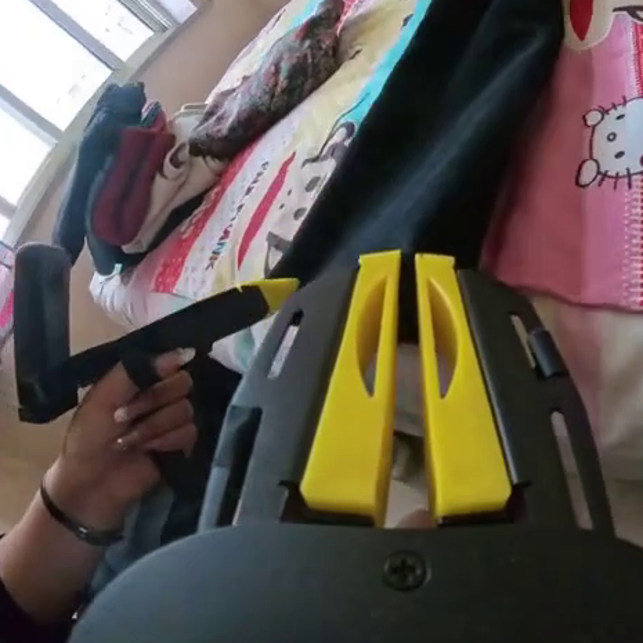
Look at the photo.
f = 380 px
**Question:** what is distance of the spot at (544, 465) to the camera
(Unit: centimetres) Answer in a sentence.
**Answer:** Measured from the camera, the spot at (544, 465) is 6.0 centimetres away.

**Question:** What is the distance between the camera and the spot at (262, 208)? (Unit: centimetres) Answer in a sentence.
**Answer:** The range from the camera to the spot at (262, 208) is 45.4 centimetres.

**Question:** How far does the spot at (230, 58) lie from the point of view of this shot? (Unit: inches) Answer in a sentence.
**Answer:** Along the camera's viewing axis, the spot at (230, 58) is 63.4 inches out.

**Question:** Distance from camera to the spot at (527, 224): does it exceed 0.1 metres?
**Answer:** yes

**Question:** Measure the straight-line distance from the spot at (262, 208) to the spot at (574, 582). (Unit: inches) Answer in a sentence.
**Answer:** The distance of the spot at (262, 208) from the spot at (574, 582) is about 18.2 inches.

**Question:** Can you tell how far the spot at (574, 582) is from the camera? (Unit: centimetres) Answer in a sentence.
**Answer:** The depth of the spot at (574, 582) is 4.0 centimetres.

